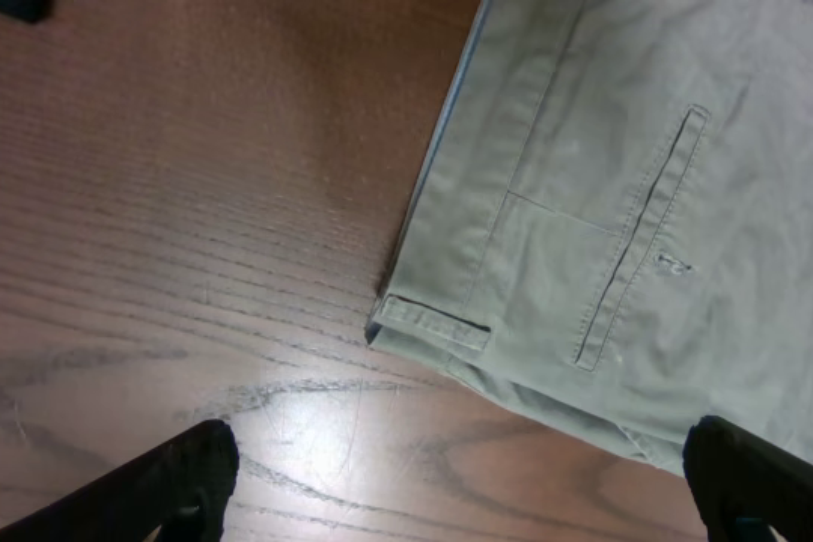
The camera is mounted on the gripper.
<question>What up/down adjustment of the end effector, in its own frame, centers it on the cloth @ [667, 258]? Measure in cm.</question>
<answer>down 2.9 cm</answer>
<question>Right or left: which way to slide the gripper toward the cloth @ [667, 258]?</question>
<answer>right</answer>
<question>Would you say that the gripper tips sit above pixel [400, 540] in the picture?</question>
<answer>yes</answer>
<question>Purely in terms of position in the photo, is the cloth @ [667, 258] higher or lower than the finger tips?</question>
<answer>higher</answer>
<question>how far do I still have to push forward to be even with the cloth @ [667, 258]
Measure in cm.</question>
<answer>15.2 cm</answer>
